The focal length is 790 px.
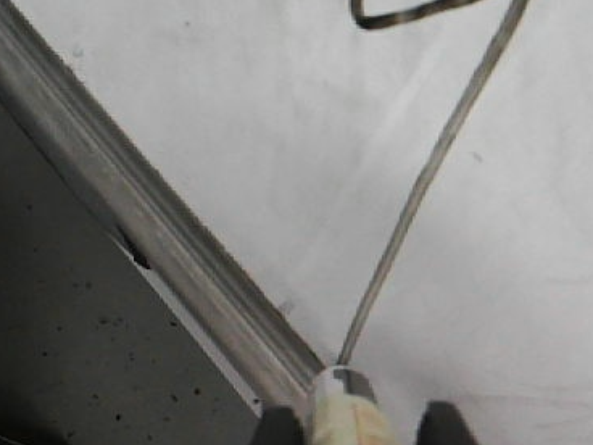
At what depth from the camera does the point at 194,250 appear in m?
0.218

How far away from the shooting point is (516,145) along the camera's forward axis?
166 millimetres

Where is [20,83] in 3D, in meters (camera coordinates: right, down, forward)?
(-0.081, -0.041, 0.242)

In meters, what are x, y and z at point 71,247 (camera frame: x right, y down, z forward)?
(-0.311, 0.035, 1.122)

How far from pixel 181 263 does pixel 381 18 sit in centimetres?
8.6

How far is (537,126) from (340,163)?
0.049 meters

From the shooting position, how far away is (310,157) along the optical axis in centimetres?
19.5

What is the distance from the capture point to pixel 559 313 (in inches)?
6.54

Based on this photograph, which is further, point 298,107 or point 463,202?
point 298,107

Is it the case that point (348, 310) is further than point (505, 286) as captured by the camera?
Yes

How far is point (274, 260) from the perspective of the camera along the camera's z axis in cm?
20.7

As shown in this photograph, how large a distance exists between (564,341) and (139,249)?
0.120 meters

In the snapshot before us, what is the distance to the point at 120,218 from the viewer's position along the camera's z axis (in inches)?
9.00

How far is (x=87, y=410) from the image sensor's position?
3.422 ft

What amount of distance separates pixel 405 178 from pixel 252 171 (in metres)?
0.044

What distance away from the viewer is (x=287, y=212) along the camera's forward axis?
202 millimetres

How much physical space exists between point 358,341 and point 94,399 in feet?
3.017

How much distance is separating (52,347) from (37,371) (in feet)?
0.116

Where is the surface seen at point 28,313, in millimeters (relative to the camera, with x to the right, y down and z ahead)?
(-359, 123, 1090)

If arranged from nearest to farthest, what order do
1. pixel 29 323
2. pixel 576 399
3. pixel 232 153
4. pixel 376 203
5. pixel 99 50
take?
pixel 576 399, pixel 376 203, pixel 232 153, pixel 99 50, pixel 29 323

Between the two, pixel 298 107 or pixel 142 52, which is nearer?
pixel 298 107

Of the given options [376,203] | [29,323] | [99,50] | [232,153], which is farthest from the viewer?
[29,323]

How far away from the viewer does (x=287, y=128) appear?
19.7 cm
